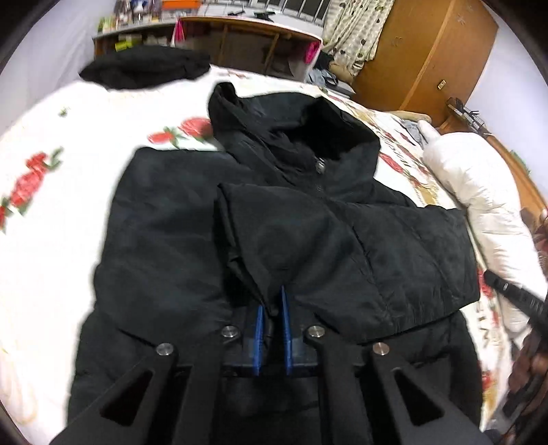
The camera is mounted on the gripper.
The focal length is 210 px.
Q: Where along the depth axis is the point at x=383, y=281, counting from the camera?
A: About 0.155 m
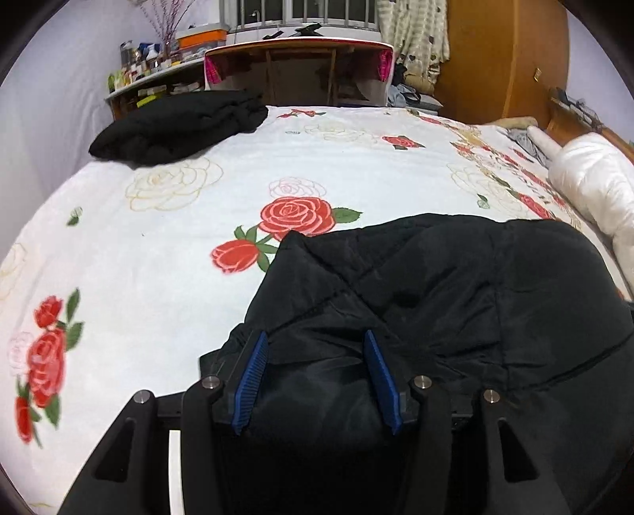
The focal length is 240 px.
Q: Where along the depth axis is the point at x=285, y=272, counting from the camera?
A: About 0.149 m
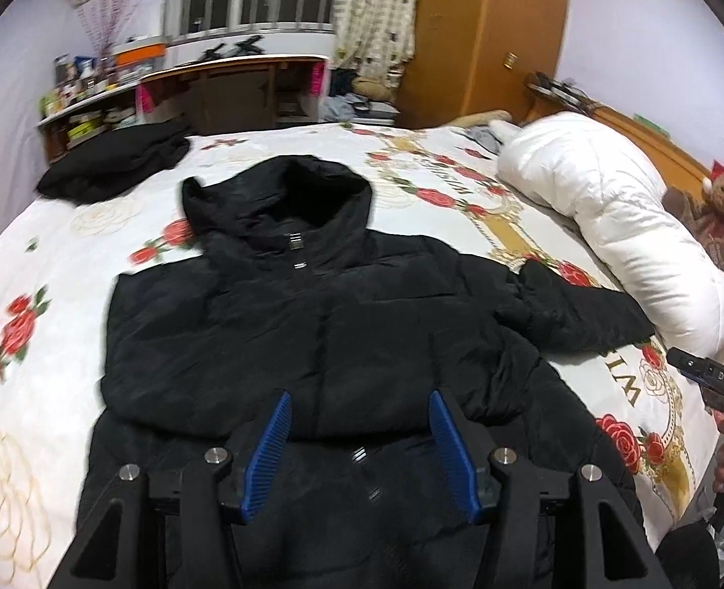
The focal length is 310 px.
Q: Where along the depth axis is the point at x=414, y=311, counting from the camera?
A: About 0.292 m
